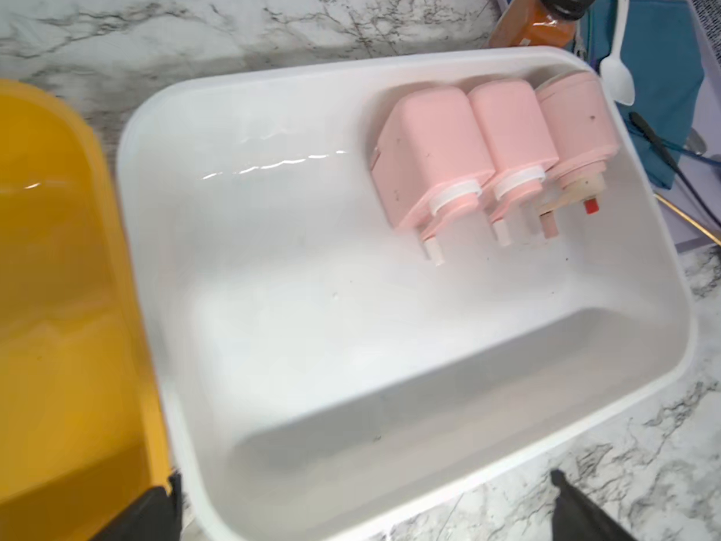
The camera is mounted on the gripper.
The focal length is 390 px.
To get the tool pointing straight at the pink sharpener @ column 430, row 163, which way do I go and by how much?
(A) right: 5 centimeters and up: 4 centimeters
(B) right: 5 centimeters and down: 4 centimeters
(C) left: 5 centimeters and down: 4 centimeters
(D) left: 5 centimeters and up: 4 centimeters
(A) right: 5 centimeters and up: 4 centimeters
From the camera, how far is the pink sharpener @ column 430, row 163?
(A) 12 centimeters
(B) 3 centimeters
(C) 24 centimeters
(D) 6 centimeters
(C) 24 centimeters
